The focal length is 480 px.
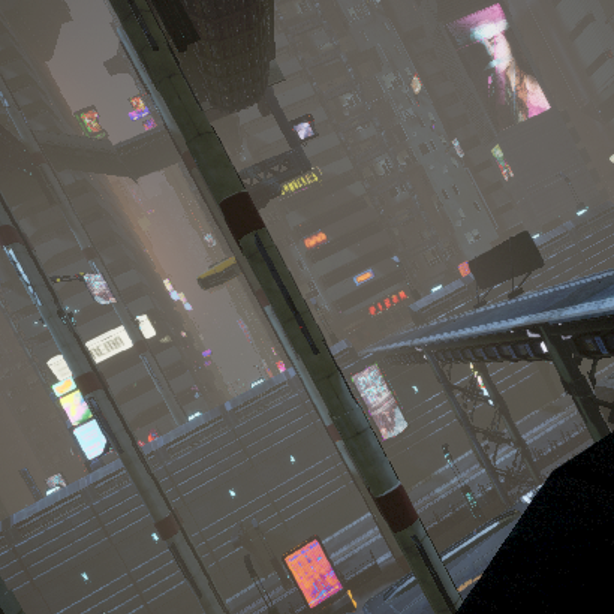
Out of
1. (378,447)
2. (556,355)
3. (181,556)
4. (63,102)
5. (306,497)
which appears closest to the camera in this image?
(378,447)

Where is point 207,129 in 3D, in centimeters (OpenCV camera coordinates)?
(-254, -467, 1360)

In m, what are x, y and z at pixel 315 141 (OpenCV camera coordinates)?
(1.28, -17.77, 53.70)

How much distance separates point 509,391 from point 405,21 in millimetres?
47770

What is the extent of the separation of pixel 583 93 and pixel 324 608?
275 ft

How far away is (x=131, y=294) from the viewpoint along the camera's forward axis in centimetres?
5384

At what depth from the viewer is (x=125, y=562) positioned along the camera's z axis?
126 feet

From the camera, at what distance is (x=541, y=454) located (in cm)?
3256

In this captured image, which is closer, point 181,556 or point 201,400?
point 181,556

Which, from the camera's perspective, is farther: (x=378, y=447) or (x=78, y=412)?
(x=78, y=412)

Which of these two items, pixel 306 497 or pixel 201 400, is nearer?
pixel 306 497

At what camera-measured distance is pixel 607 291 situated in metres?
13.1

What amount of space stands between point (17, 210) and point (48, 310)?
102 ft

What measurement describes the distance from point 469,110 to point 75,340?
52.7 meters

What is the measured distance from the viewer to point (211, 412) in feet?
134

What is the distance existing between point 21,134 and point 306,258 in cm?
2735

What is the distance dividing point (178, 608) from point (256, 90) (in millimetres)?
37937

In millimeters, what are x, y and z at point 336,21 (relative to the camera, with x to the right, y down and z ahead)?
(4118, -35258, 62205)

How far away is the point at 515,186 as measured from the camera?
57.2m

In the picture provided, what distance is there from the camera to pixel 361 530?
121ft

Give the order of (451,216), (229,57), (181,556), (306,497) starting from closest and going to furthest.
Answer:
(229,57)
(181,556)
(306,497)
(451,216)

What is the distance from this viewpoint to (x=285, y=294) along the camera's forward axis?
1288 cm

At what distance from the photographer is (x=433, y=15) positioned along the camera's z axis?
5836 cm
